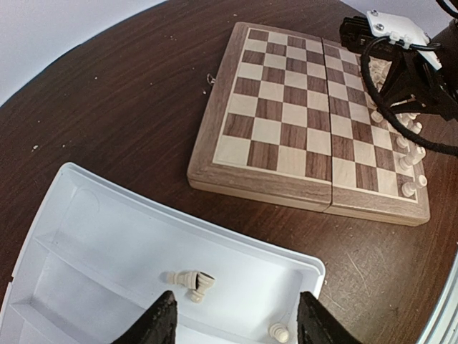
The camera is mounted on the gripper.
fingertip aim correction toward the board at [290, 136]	right 55 millimetres and up 25 millimetres
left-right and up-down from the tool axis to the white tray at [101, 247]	left 138 millimetres and down 63 millimetres
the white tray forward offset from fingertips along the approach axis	100 millimetres
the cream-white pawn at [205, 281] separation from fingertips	114 millimetres
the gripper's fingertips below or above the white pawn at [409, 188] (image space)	below
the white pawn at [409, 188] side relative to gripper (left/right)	right
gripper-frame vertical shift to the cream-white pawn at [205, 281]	down 76 millimetres
